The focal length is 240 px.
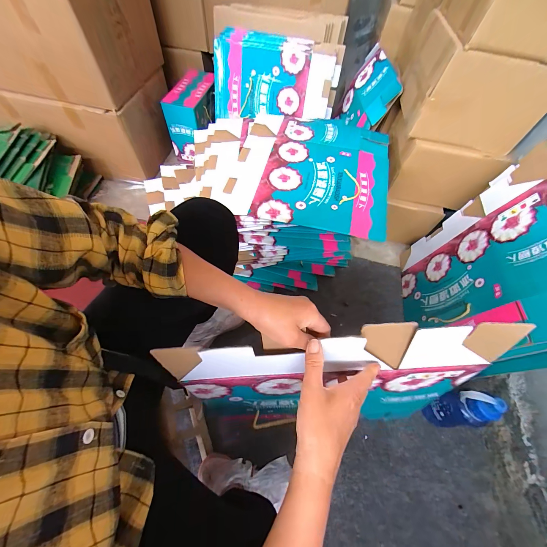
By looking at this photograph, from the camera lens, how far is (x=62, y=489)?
202 mm

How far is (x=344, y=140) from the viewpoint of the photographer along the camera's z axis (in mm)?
792

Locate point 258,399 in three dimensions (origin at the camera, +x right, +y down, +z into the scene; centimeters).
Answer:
(-2.9, 24.5, 47.2)

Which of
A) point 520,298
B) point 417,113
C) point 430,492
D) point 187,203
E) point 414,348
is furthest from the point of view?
point 417,113

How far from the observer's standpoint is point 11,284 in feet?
0.66

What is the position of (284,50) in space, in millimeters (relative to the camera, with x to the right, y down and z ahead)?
(43, -901, 981)

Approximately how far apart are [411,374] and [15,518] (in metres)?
0.44

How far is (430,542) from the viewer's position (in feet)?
1.83

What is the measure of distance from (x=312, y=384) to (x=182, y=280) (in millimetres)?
193

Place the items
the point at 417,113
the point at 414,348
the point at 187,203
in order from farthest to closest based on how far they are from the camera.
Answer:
the point at 417,113
the point at 187,203
the point at 414,348

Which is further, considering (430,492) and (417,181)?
(417,181)

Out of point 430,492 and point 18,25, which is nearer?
point 430,492

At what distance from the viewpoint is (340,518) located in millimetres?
571

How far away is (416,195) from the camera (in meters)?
0.89

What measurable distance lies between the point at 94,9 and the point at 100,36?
0.222 feet

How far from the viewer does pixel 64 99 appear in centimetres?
85.1

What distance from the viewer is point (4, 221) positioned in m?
0.21

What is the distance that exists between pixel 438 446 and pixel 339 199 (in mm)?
727

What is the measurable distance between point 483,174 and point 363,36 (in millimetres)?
1219

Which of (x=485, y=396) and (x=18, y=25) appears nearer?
(x=485, y=396)

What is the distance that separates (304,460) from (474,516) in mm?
710

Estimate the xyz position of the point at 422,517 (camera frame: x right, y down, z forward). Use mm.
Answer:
(354, 581, 580)

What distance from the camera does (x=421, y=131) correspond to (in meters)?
0.72
